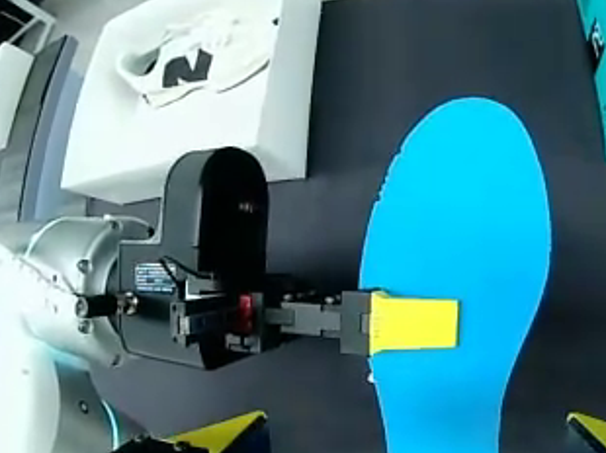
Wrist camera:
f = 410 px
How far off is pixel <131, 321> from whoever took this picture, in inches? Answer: 8.2 in
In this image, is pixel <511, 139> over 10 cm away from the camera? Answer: Yes
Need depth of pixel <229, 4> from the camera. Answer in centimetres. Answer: 56.2 cm
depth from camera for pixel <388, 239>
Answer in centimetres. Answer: 18.9 cm
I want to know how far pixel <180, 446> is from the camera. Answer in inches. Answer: 3.2 in
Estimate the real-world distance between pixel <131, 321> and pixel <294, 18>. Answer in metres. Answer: 0.438 m
